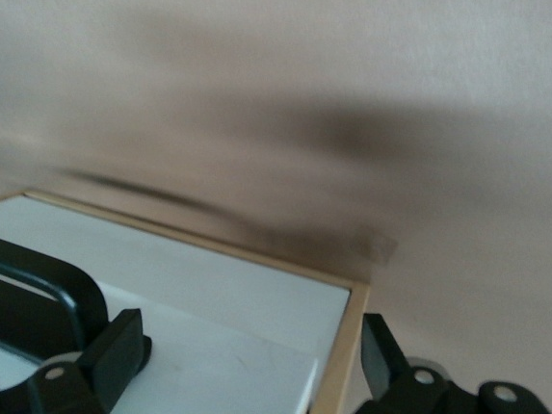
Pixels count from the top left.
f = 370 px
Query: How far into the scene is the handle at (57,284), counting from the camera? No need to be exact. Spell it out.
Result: Fifteen centimetres.
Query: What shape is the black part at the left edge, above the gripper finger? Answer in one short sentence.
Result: It is a curved loop with a rounded corner.
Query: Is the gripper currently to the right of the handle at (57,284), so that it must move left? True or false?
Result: True.
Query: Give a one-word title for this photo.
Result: Handle
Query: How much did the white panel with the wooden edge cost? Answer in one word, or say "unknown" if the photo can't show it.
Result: Unknown
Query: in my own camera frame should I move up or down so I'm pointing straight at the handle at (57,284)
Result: Up.
